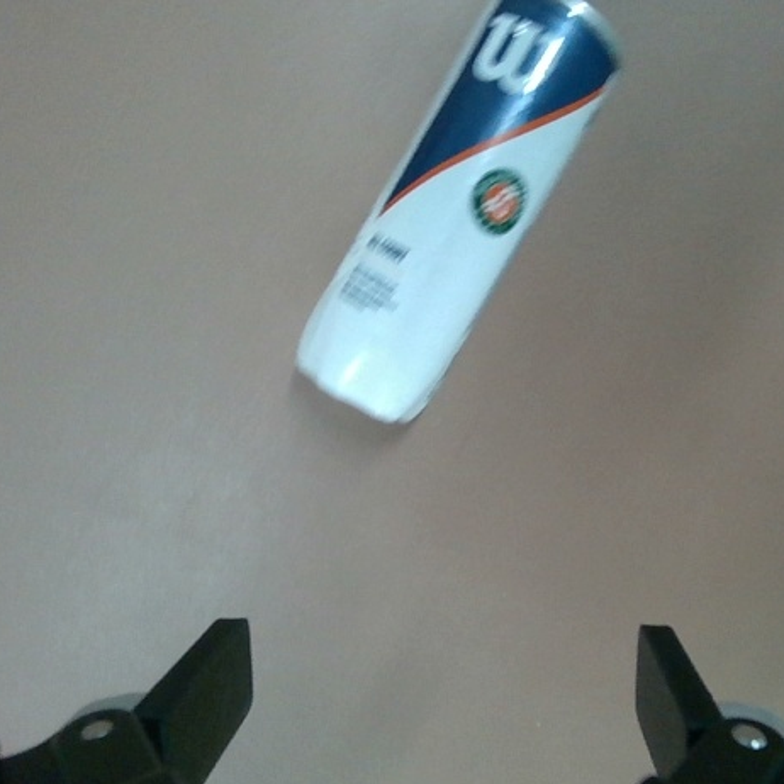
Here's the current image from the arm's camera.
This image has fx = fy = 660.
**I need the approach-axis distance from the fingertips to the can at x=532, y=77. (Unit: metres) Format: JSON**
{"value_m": 0.152}

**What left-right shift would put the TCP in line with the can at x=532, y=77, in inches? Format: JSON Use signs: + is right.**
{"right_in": 1.2}

